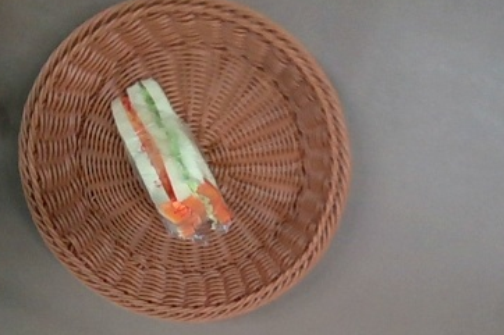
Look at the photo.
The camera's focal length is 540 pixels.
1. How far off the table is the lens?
53.1 cm
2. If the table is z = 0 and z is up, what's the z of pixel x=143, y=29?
3.0 cm
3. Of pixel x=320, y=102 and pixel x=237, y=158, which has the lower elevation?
pixel x=237, y=158
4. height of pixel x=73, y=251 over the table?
4.3 cm
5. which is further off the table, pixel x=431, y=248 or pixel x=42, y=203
pixel x=42, y=203
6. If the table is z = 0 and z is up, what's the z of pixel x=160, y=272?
2.1 cm
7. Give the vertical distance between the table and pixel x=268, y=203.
1.6 cm
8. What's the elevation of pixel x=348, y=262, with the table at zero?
0.0 cm
